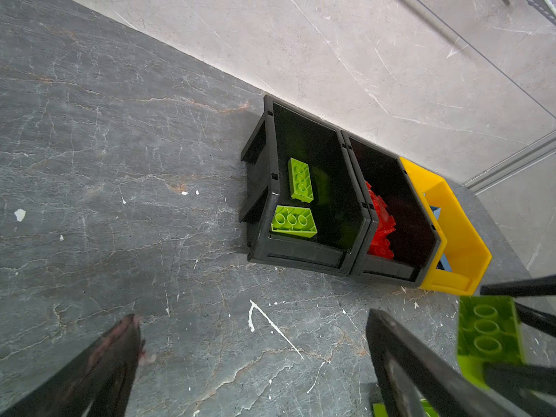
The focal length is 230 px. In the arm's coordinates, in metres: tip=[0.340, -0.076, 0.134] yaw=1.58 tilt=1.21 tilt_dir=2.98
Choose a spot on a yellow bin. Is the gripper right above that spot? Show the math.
Yellow bin: pixel (462, 245)
Where the gripper would land: (189, 370)
Error right in the image: about 0.382 m
Error up in the image: about 0.158 m
Image right, in the arm's axes = (cos(yaw), sin(yaw)) = (cos(1.58), sin(1.58)) = (-0.009, 1.000)
Image up, in the arm's axes = (-sin(yaw), cos(yaw)) = (-1.000, -0.009)
Move = error right * image right + error up * image up = 0.382 * (-0.009, 1.000) + 0.158 * (-1.000, -0.009) = (-0.161, 0.381) m
New position = tip + move = (0.340, -0.076) + (-0.161, 0.381) = (0.179, 0.305) m
Distance to move = sqrt((-0.161)^2 + 0.381^2) = 0.414 m
Lined up (within 0.02 m)? 0.414 >= 0.02, so no
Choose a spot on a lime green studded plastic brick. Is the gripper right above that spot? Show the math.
Lime green studded plastic brick: pixel (300, 177)
Where the gripper would land: (189, 370)
Error right in the image: about 0.115 m
Error up in the image: about 0.220 m
Image right, in the arm's axes = (cos(yaw), sin(yaw)) = (cos(1.58), sin(1.58)) = (-0.009, 1.000)
Image up, in the arm's axes = (-sin(yaw), cos(yaw)) = (-1.000, -0.009)
Move = error right * image right + error up * image up = 0.115 * (-0.009, 1.000) + 0.220 * (-1.000, -0.009) = (-0.221, 0.113) m
New position = tip + move = (0.340, -0.076) + (-0.221, 0.113) = (0.119, 0.037) m
Distance to move = sqrt((-0.221)^2 + 0.113^2) = 0.248 m
Lined up (within 0.02 m)? 0.248 >= 0.02, so no
